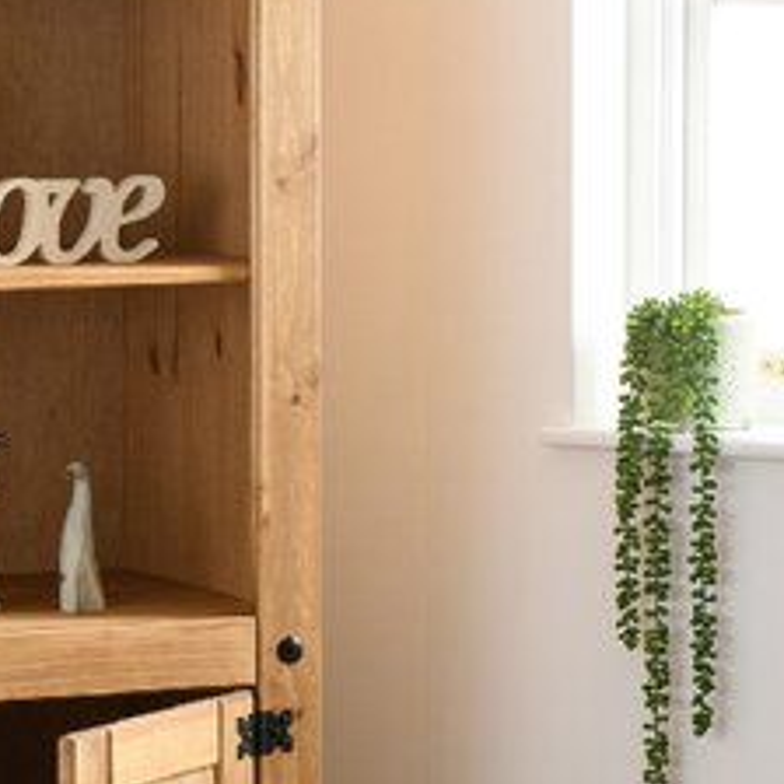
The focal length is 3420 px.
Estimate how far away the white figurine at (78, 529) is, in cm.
321.1
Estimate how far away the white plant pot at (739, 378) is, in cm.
333.4
